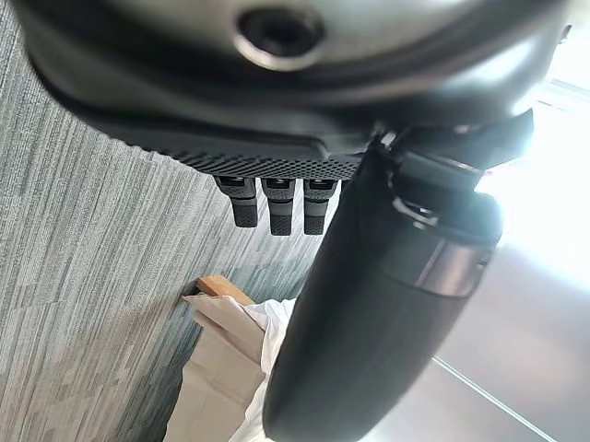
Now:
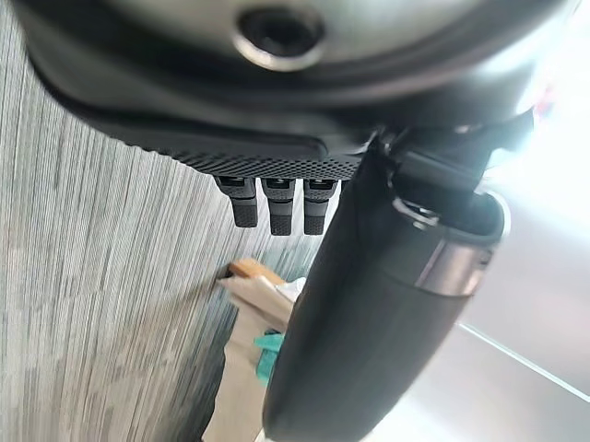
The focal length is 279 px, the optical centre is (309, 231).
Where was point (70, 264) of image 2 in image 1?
[26, 273]
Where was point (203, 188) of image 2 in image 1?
[178, 200]
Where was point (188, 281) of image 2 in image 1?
[151, 296]
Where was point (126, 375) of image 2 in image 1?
[72, 394]
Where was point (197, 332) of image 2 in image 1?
[155, 350]
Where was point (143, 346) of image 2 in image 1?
[94, 363]
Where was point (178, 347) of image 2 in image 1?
[132, 366]
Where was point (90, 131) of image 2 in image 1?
[69, 137]
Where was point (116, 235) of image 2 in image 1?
[79, 245]
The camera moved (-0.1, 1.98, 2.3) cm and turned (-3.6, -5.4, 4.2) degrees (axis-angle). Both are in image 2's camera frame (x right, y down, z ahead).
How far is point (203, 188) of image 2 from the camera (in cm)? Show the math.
In image 1: (178, 200)
Lens distortion: small
With the camera's turn undone = (178, 200) rotated by (3.6, 5.4, -4.2) degrees = (205, 192)
Parallax in y = 192 - 188 = 4 px, too small to triangulate
Depth by eye: about 94.0 cm
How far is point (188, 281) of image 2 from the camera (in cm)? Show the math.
In image 1: (151, 296)
Lens distortion: small
With the camera's turn undone = (151, 296) rotated by (3.6, 5.4, -4.2) degrees = (190, 285)
Parallax in y = 285 - 281 = 4 px, too small to triangulate
Depth by eye: about 112.5 cm
